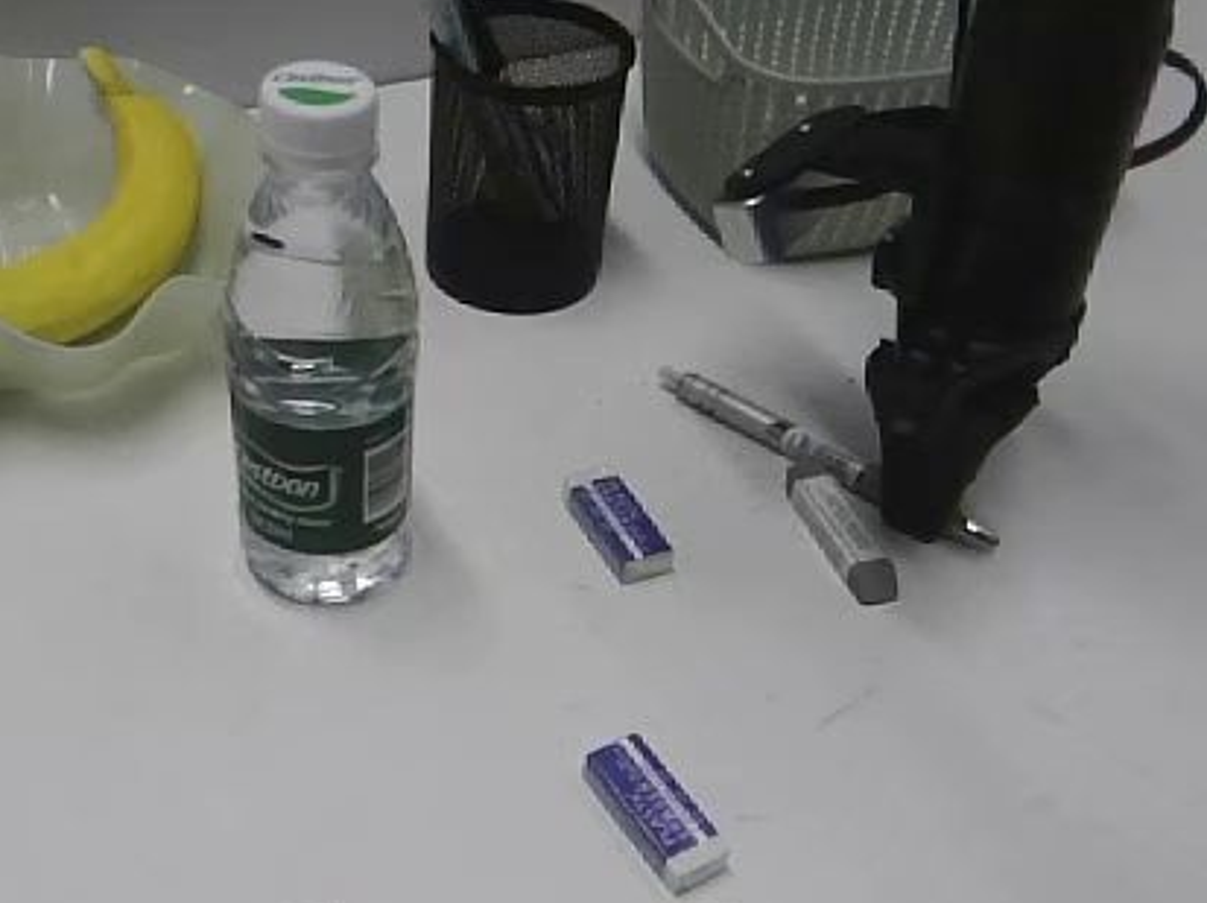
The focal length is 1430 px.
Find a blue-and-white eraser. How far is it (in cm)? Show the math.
Position in the image: (626, 775)
Endpoints: (605, 745), (706, 877)
Size in the image = sqrt((706 - 605)**2 + (877 - 745)**2) = 166 px
True size ~ 5.0 cm
Depth = focal length * true size / size in the image = 1430 * 5.0 / 166 = 43.1 cm
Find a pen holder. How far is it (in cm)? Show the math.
Position in the image: (524, 135)
Endpoints: (429, 139), (611, 169)
Size in the image = sqrt((611 - 429)**2 + (169 - 139)**2) = 184 px
True size ~ 7.4 cm
Depth = focal length * true size / size in the image = 1430 * 7.4 / 184 = 57.5 cm
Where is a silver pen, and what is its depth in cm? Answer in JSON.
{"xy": [691, 390], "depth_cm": 57.5}
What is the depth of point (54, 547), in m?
0.499
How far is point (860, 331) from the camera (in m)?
0.615
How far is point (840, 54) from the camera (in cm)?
73.3
